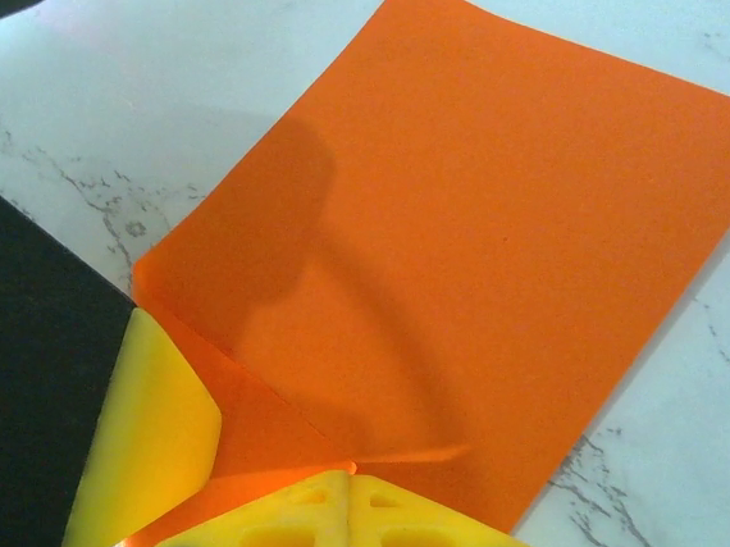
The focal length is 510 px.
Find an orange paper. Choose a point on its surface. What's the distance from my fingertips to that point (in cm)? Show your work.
Where the fingertips would meet: pixel (348, 501), depth: about 9.3 cm
Orange paper: pixel (450, 250), depth: about 10.9 cm
Forward = object depth - fingertip depth = 10.9 - 9.3 = 1.6 cm
Right of the fingertips: about 2.2 cm
Down from the fingertips: about -4.8 cm
Total distance = sqrt(forward^2 + right^2 + down^2) = sqrt(1.6^2 + 2.2^2 + (-4.8)^2) = 5.5 cm
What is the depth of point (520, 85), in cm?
11.8
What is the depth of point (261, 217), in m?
0.12
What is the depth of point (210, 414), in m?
0.10
